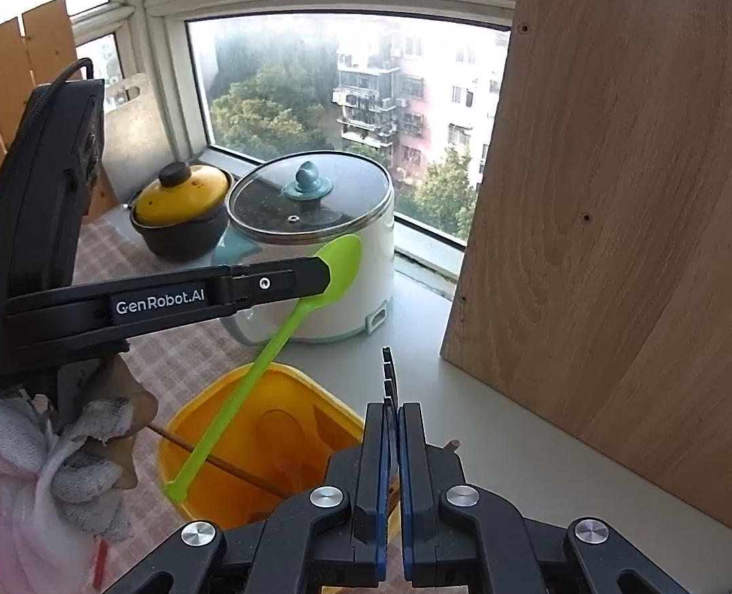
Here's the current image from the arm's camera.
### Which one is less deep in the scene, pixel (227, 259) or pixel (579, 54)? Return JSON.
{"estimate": "pixel (579, 54)"}

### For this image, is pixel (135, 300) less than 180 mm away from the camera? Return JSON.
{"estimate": true}

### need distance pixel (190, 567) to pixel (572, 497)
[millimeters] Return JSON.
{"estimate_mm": 365}

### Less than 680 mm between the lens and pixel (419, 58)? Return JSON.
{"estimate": true}

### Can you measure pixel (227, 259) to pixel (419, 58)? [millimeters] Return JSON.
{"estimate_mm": 298}

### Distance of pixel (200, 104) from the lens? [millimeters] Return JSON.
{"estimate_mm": 724}

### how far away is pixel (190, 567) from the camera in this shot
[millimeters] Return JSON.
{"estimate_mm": 54}

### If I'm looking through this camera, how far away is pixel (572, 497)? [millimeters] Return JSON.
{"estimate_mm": 312}

